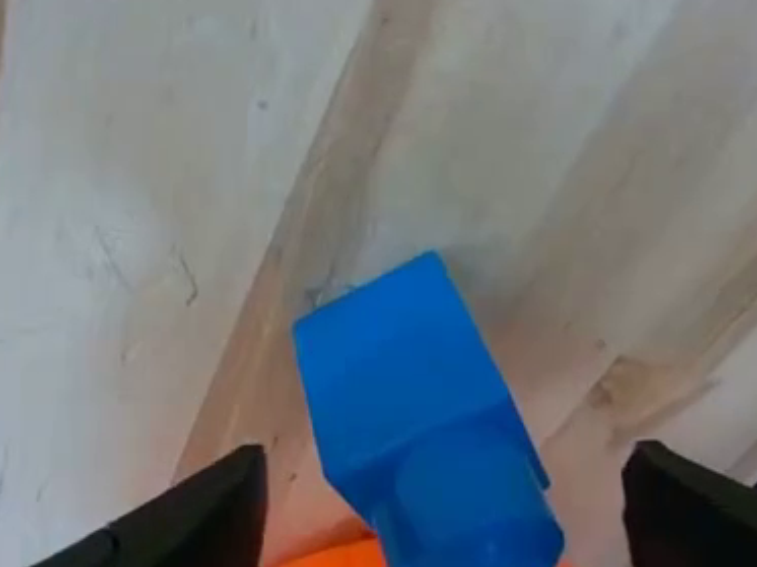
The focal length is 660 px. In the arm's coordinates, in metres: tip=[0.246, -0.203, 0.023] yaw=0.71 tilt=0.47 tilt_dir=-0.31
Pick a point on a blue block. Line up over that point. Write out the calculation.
Blue block: pixel (419, 450)
Spot straight below the gripper: (443, 468)
Offset right in the picture: about -0.007 m
Offset up in the picture: about 0.012 m
Picture right, in the arm's axes = (cos(yaw), sin(yaw)) = (cos(0.71), sin(0.71)) = (0.758, 0.652)
Picture up, in the arm's axes = (-sin(yaw), cos(yaw)) = (-0.652, 0.758)
Move = offset right * picture right + offset up * picture up = -0.007 * (0.758, 0.652) + 0.012 * (-0.652, 0.758) = (-0.013, 0.005) m
Target = tip + move = (0.246, -0.203) + (-0.013, 0.005) = (0.233, -0.198) m
Distance to move = sqrt((-0.013)^2 + 0.005^2) = 0.014 m
Lined up before the move (within 0.02 m)? 0.014 < 0.02, so yes
